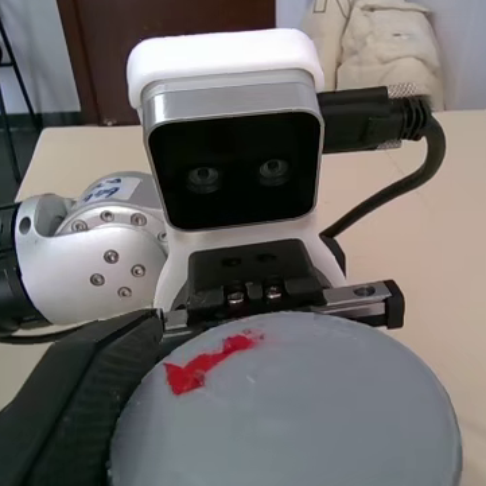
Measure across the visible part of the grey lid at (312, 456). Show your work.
True size ≈ 4.6 cm
Endpoints: (111, 456), (459, 456)
Size in pixels = 459 - 111 = 348 px
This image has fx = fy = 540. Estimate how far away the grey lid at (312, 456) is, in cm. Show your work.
Depth = focal length * true size / size in pixels = 540 * 4.6 / 348 = 7.1 cm
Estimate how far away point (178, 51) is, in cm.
11.7
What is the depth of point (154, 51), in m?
0.117
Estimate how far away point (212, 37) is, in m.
0.120
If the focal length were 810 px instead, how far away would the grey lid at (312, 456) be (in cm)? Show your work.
Depth = focal length * true size / size in pixels = 810 * 4.6 / 348 = 10.7 cm
